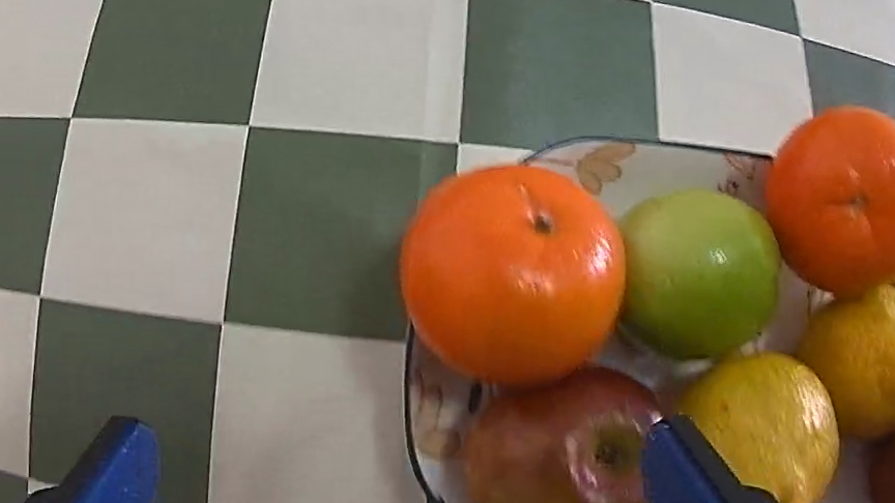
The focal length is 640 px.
Prompt: Which horizontal direction does the green apple near x=703, y=263 take toward the orange near x=514, y=259 in this image, right or left?
A. left B. right
Response: A

Prompt: In the image, does the green apple near x=703, y=263 appear up or down from the patterned fruit plate near x=624, y=175?
A. up B. down
Response: B

Prompt: Which way does the patterned fruit plate near x=624, y=175 have to go in the picture to reach the orange near x=514, y=259? Up or down?
A. up B. down
Response: B

Prompt: Is the orange near x=514, y=259 less than 2.8 centimetres wide from edge to edge?
A. Yes B. No
Response: B

Prompt: right or left: to end up in the horizontal centre of the frame, which way does the patterned fruit plate near x=624, y=175 move?
A. left B. right
Response: A

